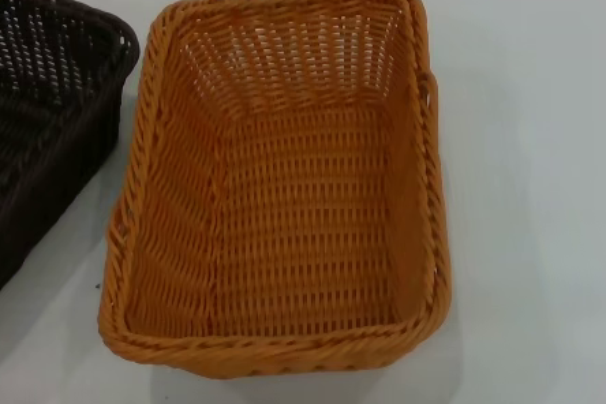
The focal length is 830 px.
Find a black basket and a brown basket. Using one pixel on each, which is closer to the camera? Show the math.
Black basket: at (29, 66), depth ≈ 68.8 cm
Brown basket: at (277, 229), depth ≈ 59.3 cm
Comparison: 59.3 < 68.8
Closer: brown basket
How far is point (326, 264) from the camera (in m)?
0.57
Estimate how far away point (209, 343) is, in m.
0.45
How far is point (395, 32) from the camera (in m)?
0.61
